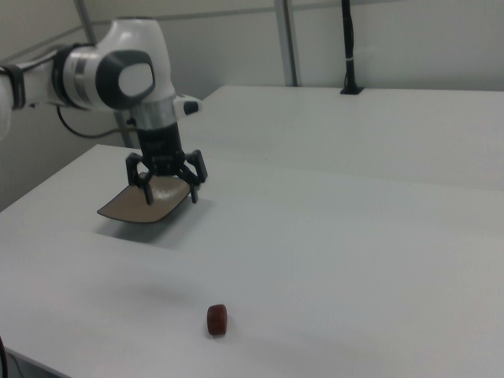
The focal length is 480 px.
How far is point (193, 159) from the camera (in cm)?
88.6
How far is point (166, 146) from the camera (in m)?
0.862
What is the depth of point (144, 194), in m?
0.945
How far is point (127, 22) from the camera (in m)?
0.760
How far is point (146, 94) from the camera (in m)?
0.780
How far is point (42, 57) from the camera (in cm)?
77.2
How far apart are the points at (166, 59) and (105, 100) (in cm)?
14.6
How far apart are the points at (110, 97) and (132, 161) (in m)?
0.204
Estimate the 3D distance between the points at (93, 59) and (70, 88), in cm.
6.2
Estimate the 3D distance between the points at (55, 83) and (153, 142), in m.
0.186
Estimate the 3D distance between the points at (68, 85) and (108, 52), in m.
0.083
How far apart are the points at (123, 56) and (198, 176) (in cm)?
26.6
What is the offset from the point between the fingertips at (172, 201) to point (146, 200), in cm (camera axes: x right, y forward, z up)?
-5.0, -0.7, 0.2
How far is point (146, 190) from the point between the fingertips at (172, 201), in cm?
5.6
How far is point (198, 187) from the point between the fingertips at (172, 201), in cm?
6.2
